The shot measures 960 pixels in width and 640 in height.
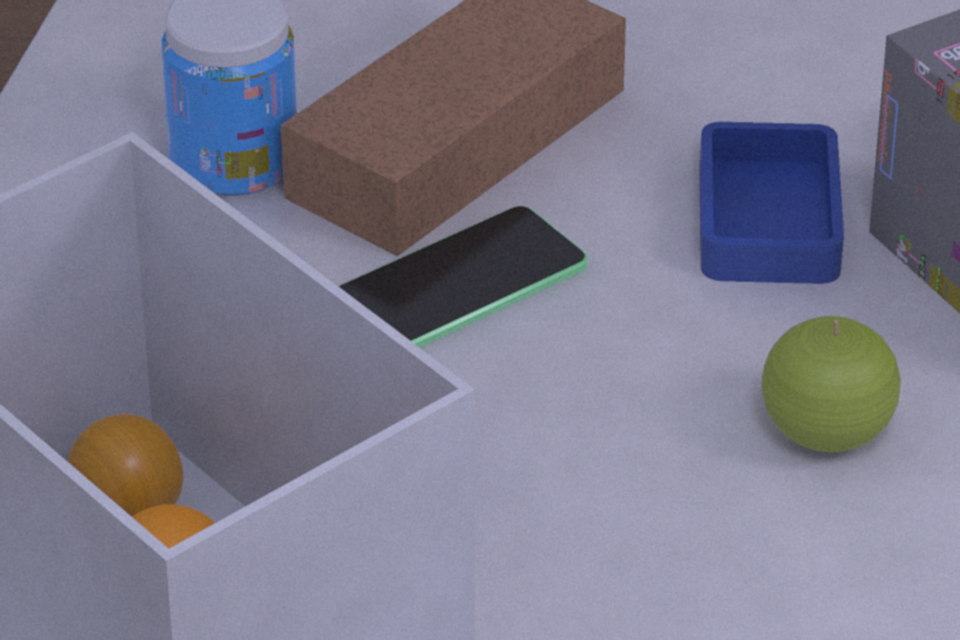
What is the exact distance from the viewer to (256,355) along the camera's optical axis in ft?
6.565

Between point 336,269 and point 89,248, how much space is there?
27.6 cm

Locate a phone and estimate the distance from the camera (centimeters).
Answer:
[468,275], 225.6 centimeters

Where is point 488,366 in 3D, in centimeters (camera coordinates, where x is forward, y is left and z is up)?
(219.8, -0.5, -2.9)

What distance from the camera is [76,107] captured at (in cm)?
241.2

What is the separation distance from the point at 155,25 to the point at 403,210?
317mm

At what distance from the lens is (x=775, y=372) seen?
210.5cm

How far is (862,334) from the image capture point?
2105 millimetres

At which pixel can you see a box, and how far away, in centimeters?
[450, 114], 230.1 centimeters

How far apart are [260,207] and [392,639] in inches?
19.64

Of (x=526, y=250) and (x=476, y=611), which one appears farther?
(x=526, y=250)

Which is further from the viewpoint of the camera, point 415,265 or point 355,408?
point 415,265

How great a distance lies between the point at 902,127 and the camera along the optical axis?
2224 mm

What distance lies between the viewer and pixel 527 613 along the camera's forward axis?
202.7 cm

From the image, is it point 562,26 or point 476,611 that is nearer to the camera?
point 476,611

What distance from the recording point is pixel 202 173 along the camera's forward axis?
2.320 metres

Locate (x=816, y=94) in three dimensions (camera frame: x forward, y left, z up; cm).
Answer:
(242.4, -23.1, 15.5)

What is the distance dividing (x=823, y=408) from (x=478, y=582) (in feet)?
0.756

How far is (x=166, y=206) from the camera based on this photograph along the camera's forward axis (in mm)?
2010
